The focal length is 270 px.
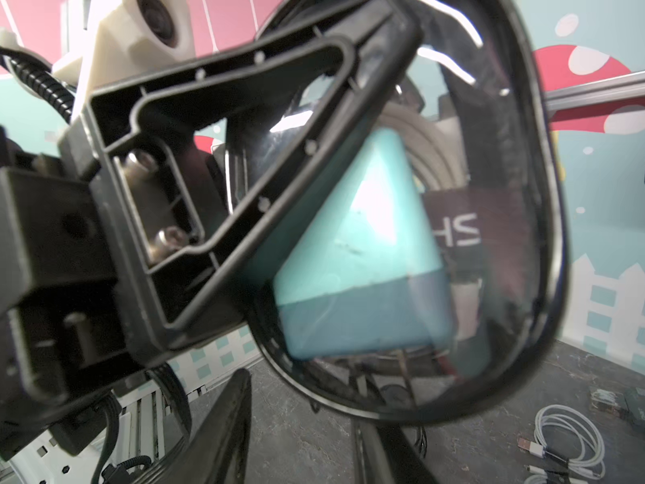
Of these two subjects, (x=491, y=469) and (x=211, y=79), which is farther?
(x=491, y=469)

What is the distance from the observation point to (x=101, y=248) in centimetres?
5.9

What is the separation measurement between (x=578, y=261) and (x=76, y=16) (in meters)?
0.738

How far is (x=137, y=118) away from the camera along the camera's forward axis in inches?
2.43

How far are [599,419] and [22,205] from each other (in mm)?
652

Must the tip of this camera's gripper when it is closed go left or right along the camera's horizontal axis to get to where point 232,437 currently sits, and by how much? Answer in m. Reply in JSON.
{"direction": "left", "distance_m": 0.018}

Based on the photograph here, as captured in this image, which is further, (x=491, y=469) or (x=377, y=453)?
(x=491, y=469)

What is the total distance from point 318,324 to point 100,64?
115 mm

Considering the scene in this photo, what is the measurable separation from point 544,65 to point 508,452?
58.1 cm

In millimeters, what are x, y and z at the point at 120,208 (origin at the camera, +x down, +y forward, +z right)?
(-7, 59, -48)

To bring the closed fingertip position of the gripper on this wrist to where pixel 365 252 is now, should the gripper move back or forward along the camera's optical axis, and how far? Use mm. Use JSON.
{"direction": "back", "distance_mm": 35}

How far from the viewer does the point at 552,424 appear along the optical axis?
1.441 feet

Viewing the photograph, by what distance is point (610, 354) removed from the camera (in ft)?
1.833

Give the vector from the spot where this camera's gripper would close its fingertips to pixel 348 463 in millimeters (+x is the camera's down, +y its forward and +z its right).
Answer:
(263, 326, 46)

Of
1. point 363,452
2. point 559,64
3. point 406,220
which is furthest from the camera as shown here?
point 559,64

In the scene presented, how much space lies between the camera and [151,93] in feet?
0.205

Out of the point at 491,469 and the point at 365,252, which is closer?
the point at 365,252

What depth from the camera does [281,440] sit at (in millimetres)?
465

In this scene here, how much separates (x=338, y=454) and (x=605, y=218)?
1.878 ft

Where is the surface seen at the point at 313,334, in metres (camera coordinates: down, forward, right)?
(0.020, 0.065, -0.002)

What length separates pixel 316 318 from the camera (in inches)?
2.56

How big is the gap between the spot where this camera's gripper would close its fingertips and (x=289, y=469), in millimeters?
431

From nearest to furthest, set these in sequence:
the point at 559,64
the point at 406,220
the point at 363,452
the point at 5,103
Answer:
the point at 406,220 → the point at 363,452 → the point at 5,103 → the point at 559,64

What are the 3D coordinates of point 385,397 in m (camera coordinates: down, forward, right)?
(0.032, 0.064, 0.014)

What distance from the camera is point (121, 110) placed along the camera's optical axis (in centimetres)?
6.6

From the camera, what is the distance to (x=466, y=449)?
1.395 ft

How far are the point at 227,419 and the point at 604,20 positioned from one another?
670 millimetres
